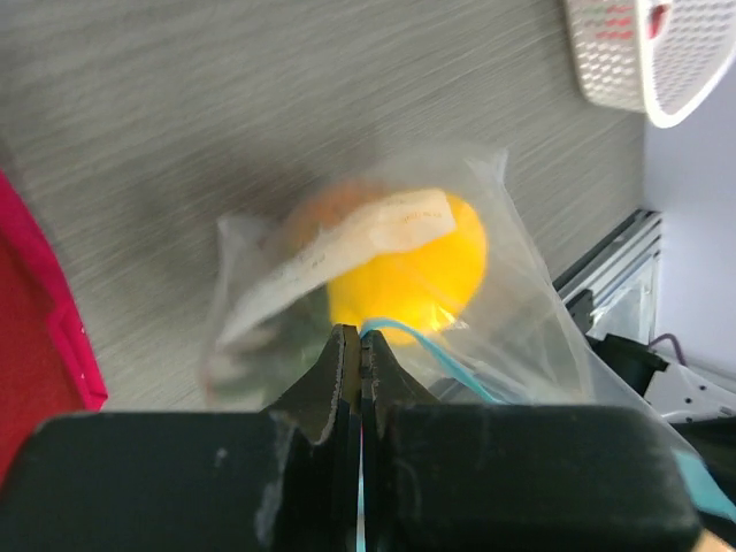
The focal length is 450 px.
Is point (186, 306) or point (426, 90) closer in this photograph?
point (186, 306)

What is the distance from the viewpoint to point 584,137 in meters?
0.531

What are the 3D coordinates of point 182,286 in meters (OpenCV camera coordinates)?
(-0.125, 0.006, 0.300)

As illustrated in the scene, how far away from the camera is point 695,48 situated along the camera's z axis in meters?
0.526

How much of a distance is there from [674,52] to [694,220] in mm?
269

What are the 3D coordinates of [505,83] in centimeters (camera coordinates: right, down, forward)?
(12.9, -18.5, 42.5)

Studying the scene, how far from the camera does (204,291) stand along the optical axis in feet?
1.015

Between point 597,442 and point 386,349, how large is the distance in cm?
9.0

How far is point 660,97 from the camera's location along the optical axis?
1.625 feet

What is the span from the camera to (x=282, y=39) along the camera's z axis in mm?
293

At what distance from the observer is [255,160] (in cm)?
30.5

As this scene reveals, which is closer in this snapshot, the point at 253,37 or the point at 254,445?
the point at 254,445

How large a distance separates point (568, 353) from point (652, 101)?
0.295 m

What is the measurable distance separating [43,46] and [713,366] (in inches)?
39.27

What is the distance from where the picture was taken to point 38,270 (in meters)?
0.227

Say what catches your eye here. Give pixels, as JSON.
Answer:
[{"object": "round orange", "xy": [408, 270]}]

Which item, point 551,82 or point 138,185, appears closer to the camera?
point 138,185

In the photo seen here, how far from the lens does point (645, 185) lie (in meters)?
0.708
